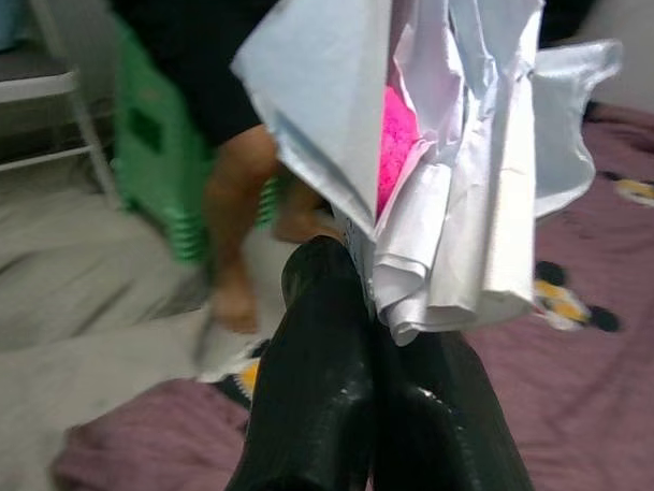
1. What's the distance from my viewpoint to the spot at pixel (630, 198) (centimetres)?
About 83.6 centimetres.
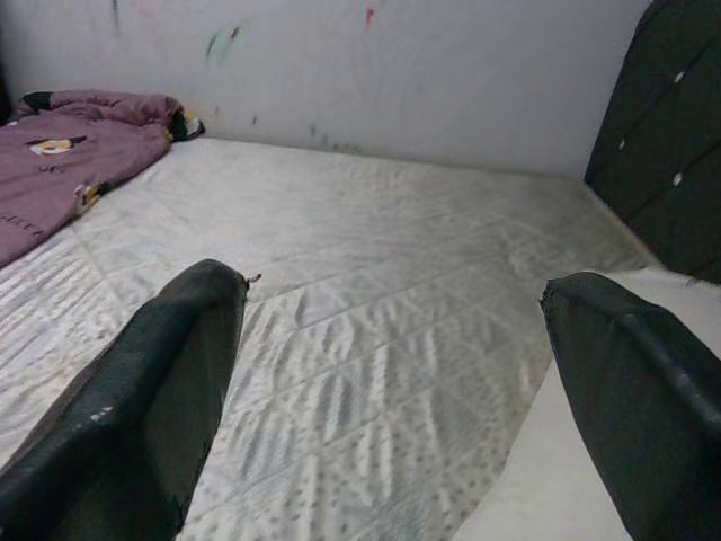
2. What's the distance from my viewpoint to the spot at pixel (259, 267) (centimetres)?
About 79.7 centimetres.
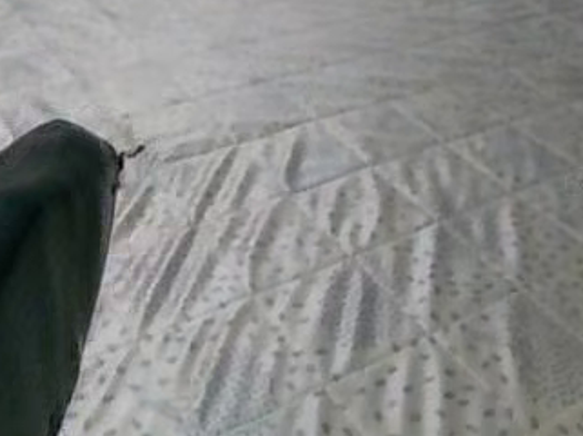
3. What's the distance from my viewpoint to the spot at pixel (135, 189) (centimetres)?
About 66.0 centimetres.
